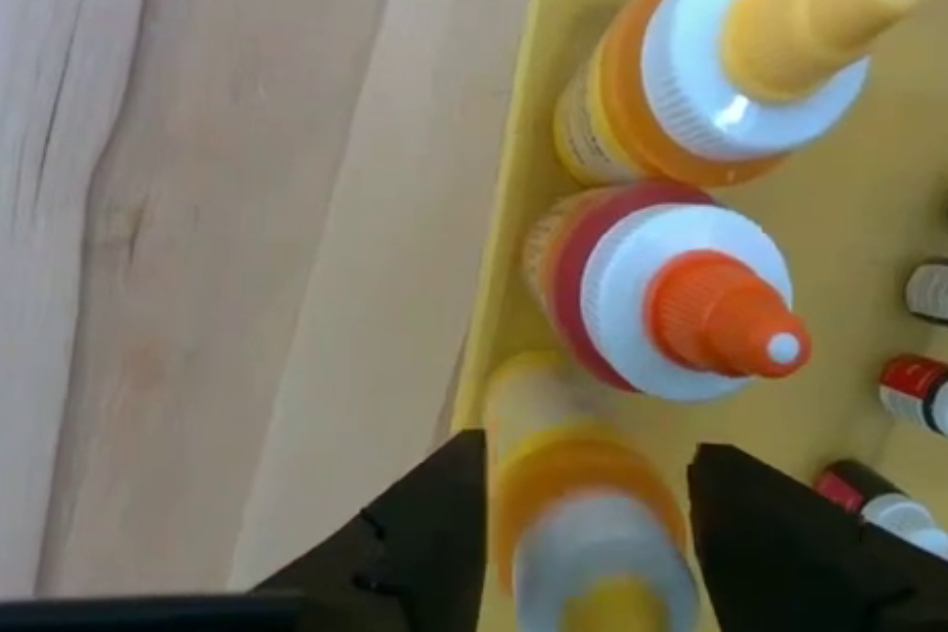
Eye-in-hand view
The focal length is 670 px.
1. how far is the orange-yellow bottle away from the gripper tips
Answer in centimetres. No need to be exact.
1 cm
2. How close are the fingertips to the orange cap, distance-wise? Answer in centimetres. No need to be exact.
4 cm
